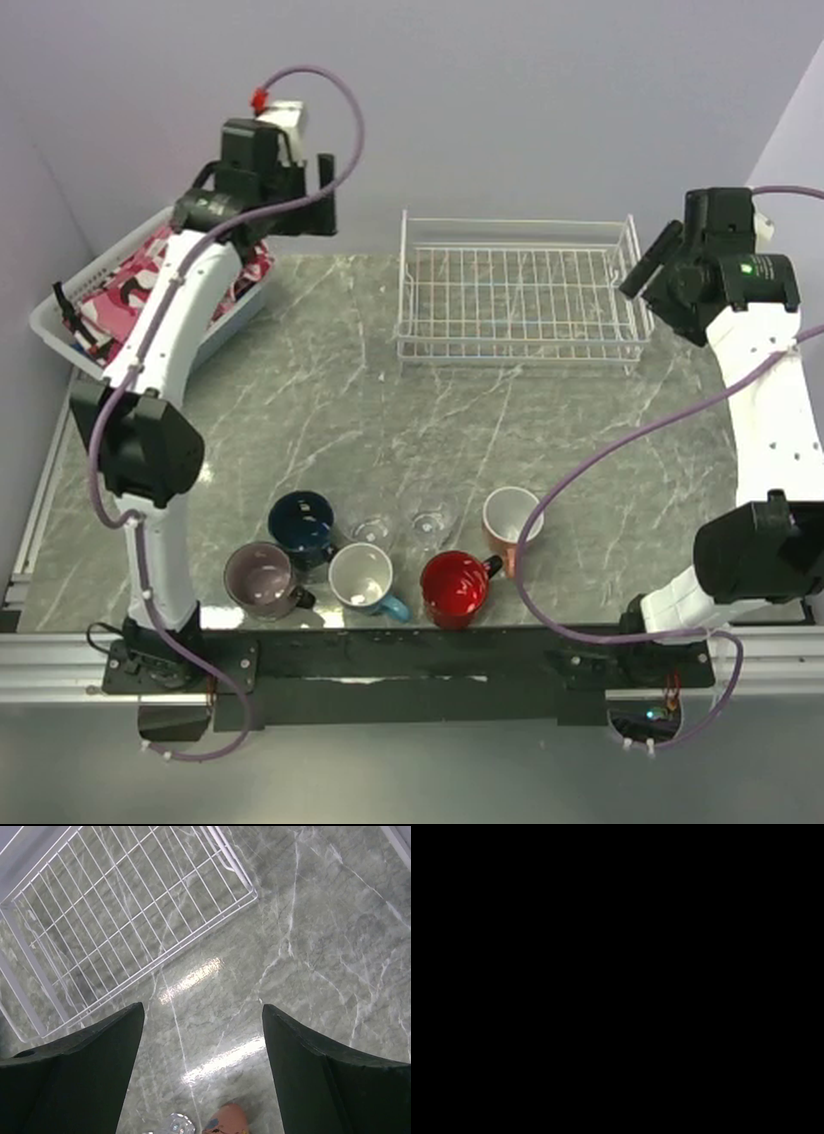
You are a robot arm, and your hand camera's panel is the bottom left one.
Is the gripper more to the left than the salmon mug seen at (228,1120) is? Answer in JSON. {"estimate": true}
